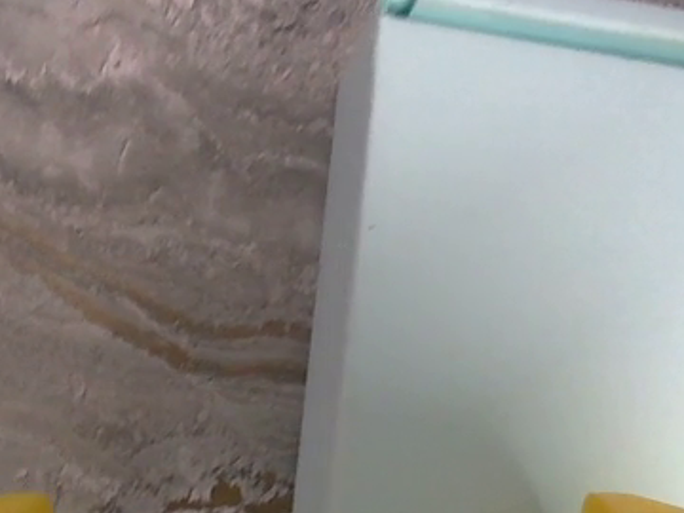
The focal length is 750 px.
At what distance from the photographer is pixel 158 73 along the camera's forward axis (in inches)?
5.35

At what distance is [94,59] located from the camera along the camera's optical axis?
0.134 metres

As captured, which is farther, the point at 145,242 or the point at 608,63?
the point at 145,242

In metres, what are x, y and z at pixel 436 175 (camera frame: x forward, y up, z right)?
(0.100, 0.011, 0.012)

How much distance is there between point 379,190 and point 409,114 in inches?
0.45

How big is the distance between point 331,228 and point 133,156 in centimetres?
3.9

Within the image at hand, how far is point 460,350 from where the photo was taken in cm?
9.9

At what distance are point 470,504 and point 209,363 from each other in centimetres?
5.6

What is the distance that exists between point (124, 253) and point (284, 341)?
0.033 m

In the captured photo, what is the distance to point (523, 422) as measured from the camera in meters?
0.099

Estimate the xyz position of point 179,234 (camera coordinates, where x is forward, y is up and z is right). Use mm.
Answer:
(134, 4, -29)

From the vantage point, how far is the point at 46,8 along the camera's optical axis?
133mm

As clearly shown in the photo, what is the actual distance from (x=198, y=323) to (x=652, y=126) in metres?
0.081

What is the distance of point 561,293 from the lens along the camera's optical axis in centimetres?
10.2

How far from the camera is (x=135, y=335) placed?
0.429 feet

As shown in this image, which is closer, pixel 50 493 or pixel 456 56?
pixel 456 56

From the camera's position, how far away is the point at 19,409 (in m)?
0.126

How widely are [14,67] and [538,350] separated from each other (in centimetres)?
10.1

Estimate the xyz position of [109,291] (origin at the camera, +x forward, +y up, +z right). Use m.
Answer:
(0.131, -0.006, -0.041)

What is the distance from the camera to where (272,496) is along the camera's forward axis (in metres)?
0.133

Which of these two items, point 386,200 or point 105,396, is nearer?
point 386,200
